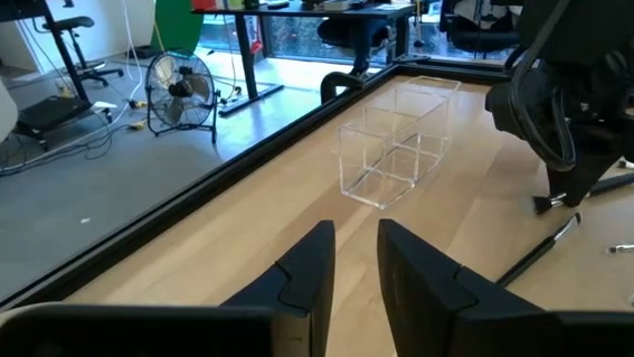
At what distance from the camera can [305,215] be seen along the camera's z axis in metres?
0.35

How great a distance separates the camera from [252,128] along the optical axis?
259.0 centimetres

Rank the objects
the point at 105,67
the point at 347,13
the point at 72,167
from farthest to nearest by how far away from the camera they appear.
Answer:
the point at 105,67 → the point at 72,167 → the point at 347,13

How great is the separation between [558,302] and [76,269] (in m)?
0.36

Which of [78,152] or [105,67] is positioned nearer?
[78,152]

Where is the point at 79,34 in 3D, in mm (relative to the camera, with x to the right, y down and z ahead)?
(-2513, -1529, 3831)

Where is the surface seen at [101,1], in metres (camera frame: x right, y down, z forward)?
(-2.334, -1.911, 3.900)

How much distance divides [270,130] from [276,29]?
1.70 meters

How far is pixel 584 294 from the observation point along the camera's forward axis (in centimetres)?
25.1

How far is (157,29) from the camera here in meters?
3.81

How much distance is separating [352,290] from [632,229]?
24.7 cm

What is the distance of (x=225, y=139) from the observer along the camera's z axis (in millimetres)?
2472

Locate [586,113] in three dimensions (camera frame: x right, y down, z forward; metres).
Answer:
(0.210, -0.050, 0.274)

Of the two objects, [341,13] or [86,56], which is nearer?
[341,13]

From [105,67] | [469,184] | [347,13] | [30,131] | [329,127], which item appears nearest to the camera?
[469,184]

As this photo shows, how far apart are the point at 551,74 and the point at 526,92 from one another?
0.02m

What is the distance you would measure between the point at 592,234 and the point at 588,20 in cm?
18.1

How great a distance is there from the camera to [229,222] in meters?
0.35

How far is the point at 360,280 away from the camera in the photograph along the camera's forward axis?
0.28 m

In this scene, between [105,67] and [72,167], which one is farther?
[105,67]

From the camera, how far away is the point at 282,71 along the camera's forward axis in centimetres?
367.0

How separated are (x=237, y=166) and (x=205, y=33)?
397.3 centimetres

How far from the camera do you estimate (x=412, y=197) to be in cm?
36.6
